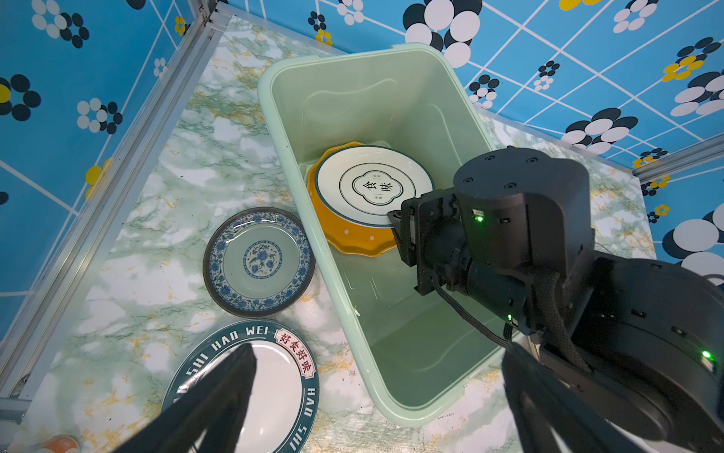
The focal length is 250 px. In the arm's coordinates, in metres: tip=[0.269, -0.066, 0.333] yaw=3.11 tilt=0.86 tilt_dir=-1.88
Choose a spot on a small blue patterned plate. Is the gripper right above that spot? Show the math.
Small blue patterned plate: pixel (257, 258)
Where the gripper would land: (307, 323)
Error right in the image ≈ -0.082 m
Error up in the image ≈ 0.086 m
Image right, in the arm's axes = (cos(yaw), sin(yaw)) = (cos(3.11), sin(3.11)) = (-1.000, 0.032)
Image up, in the arm's axes = (-sin(yaw), cos(yaw)) = (-0.032, -1.000)
Move = error right × image right + error up × image up = -0.082 × (-1.000, 0.032) + 0.086 × (-0.032, -1.000) = (0.079, -0.089) m
New position = tip + move = (0.269, -0.066) + (0.079, -0.089) = (0.348, -0.155) m
Length of the move = √(0.079² + (-0.089)²) = 0.119 m
Lined up (within 0.02 m)? 0.119 ≥ 0.02, so no
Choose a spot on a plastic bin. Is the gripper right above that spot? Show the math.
Plastic bin: pixel (388, 98)
Where the gripper would land: (307, 323)
Error right in the image ≈ 0.086 m
Error up in the image ≈ 0.310 m
Image right, in the arm's axes = (cos(yaw), sin(yaw)) = (cos(3.11), sin(3.11)) = (-1.000, 0.032)
Image up, in the arm's axes = (-sin(yaw), cos(yaw)) = (-0.032, -1.000)
Move = error right × image right + error up × image up = 0.086 × (-1.000, 0.032) + 0.310 × (-0.032, -1.000) = (-0.096, -0.307) m
New position = tip + move = (0.269, -0.066) + (-0.096, -0.307) = (0.173, -0.373) m
Length of the move = √((-0.096)² + (-0.307)²) = 0.322 m
Lined up (within 0.02 m)? 0.322 ≥ 0.02, so no
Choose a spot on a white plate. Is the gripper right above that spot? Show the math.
White plate: pixel (368, 178)
Where the gripper would land: (307, 323)
Error right in the image ≈ 0.058 m
Error up in the image ≈ 0.180 m
Image right, in the arm's axes = (cos(yaw), sin(yaw)) = (cos(3.11), sin(3.11)) = (-1.000, 0.032)
Image up, in the arm's axes = (-sin(yaw), cos(yaw)) = (-0.032, -1.000)
Move = error right × image right + error up × image up = 0.058 × (-1.000, 0.032) + 0.180 × (-0.032, -1.000) = (-0.064, -0.178) m
New position = tip + move = (0.269, -0.066) + (-0.064, -0.178) = (0.205, -0.244) m
Length of the move = √((-0.064)² + (-0.178)²) = 0.189 m
Lined up (within 0.02 m)? 0.189 ≥ 0.02, so no
